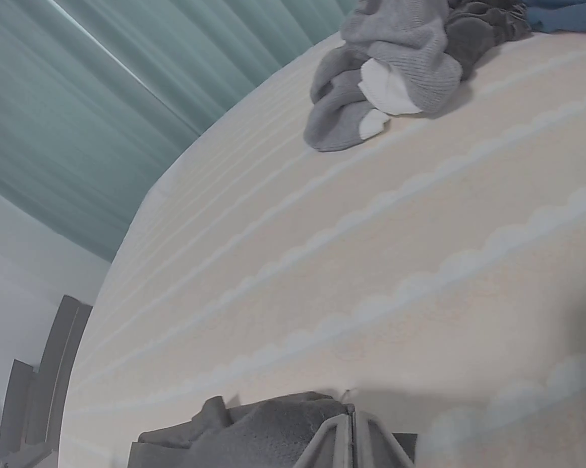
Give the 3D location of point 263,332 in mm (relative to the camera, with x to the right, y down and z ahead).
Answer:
(-24, 73, 190)

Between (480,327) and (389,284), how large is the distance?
5.8 cm

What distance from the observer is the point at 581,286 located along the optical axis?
7.1 centimetres

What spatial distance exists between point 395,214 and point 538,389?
13.5 centimetres

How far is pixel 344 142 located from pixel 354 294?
0.557ft

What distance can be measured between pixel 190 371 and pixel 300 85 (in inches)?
23.53

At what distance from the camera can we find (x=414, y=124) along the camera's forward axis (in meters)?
0.220

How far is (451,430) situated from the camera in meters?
0.078

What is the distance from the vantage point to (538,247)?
0.095m

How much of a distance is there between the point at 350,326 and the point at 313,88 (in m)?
0.319

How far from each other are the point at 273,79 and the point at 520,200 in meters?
0.995

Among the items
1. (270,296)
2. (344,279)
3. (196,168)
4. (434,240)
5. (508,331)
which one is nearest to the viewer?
(508,331)

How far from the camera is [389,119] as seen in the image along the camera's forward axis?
0.811 ft

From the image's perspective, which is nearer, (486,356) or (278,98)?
(486,356)

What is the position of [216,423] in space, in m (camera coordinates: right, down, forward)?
(-0.055, 0.118, 0.141)

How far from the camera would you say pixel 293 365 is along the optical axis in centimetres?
15.4

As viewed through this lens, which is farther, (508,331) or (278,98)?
(278,98)

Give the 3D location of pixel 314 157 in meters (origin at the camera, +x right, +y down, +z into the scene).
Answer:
(0.023, -0.086, 0.296)

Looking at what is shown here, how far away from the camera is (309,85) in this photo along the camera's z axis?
53.1 centimetres

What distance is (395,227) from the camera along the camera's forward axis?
0.165 m

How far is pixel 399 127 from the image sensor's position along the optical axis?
0.230 m

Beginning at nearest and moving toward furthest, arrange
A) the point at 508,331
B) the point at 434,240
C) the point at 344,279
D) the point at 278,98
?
the point at 508,331, the point at 434,240, the point at 344,279, the point at 278,98

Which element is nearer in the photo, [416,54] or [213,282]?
[416,54]
